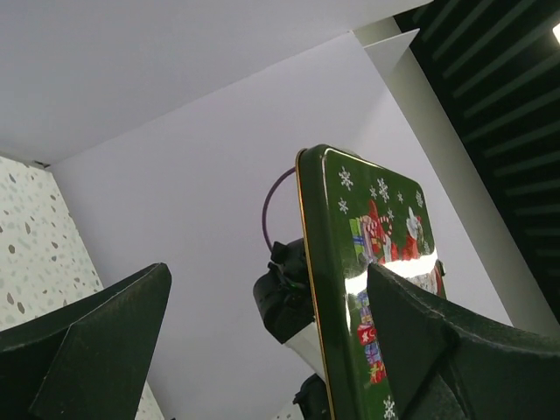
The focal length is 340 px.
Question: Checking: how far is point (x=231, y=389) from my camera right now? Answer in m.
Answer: 0.88

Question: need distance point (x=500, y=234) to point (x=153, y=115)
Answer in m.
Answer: 2.83

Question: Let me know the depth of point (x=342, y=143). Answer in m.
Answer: 0.95

